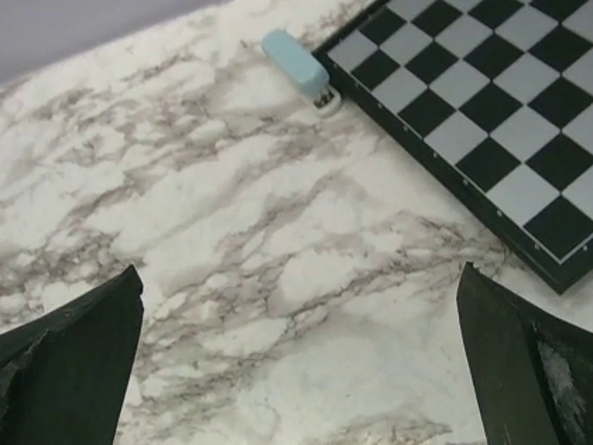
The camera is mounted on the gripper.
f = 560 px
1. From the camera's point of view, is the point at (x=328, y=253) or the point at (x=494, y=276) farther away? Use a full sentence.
Of the point at (x=494, y=276) and the point at (x=328, y=253), the one with the larger depth is the point at (x=328, y=253).
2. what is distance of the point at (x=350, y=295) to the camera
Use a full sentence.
The camera sees the point at (x=350, y=295) at a depth of 42.6 centimeters.
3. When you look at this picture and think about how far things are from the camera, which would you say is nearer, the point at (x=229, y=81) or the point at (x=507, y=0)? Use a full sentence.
Comparing the point at (x=229, y=81) and the point at (x=507, y=0), the smaller distance from the camera belongs to the point at (x=507, y=0).
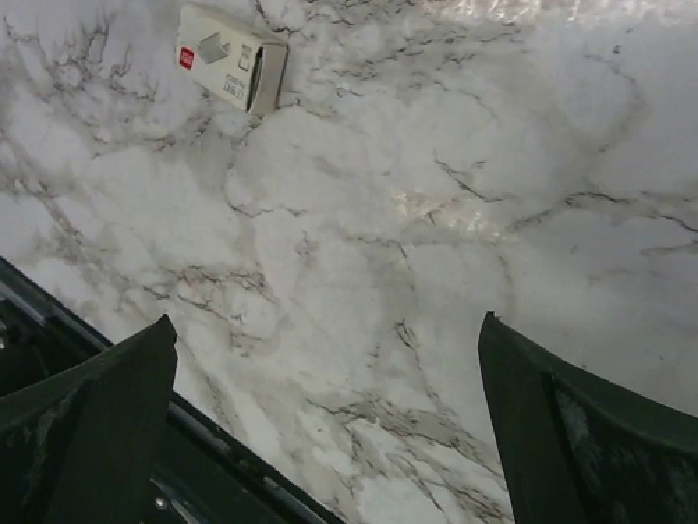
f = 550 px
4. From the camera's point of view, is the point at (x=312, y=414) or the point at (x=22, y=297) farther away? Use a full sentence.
Of the point at (x=22, y=297) and the point at (x=312, y=414), the one with the larger depth is the point at (x=22, y=297).
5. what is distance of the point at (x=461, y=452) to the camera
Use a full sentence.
The camera sees the point at (x=461, y=452) at a depth of 22.5 centimeters.
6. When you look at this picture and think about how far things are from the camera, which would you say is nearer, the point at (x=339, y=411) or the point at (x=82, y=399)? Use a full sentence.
Comparing the point at (x=339, y=411) and the point at (x=82, y=399), the smaller distance from the camera belongs to the point at (x=82, y=399).
